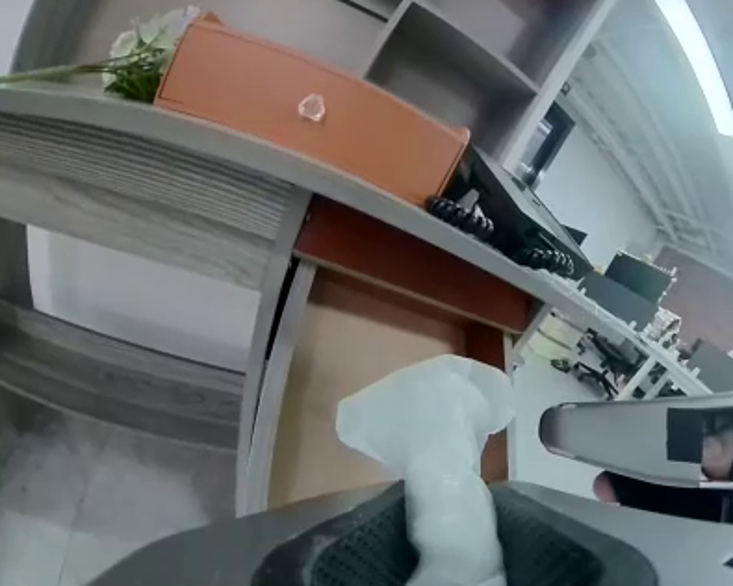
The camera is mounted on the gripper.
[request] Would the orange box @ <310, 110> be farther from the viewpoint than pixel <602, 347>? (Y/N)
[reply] N
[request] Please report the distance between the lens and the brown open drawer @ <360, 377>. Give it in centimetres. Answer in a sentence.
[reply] The camera is separated from the brown open drawer @ <360, 377> by 22.6 centimetres.
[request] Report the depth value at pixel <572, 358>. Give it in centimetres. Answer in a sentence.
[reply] As far as I can tell, pixel <572, 358> is 244.9 centimetres from the camera.
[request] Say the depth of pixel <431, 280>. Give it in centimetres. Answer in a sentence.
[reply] The camera sees pixel <431, 280> at a depth of 20.0 centimetres.
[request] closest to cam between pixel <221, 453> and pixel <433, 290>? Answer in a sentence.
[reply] The nearer to the camera, of pixel <221, 453> and pixel <433, 290>, is pixel <433, 290>.
